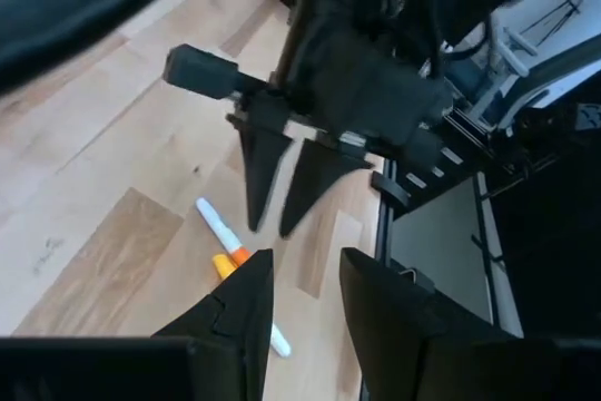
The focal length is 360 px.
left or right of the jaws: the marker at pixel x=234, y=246 left
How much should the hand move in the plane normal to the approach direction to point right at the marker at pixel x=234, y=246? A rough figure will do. left 0.04 metres and down 0.07 metres
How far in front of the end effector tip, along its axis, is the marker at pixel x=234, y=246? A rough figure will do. around 0.15 metres
